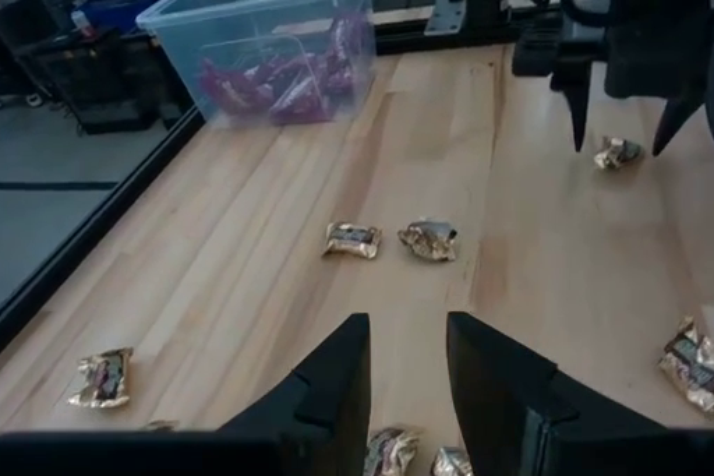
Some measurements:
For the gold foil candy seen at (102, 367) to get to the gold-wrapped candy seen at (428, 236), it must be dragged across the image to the right.
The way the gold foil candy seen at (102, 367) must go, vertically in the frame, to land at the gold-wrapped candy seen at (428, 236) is up.
